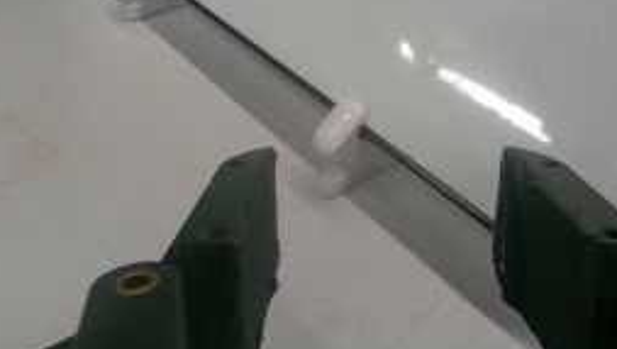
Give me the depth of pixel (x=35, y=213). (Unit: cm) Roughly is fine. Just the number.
21

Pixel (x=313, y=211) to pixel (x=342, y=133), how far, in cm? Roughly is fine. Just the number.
4

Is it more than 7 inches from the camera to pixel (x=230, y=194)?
No

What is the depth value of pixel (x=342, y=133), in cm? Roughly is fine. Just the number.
19

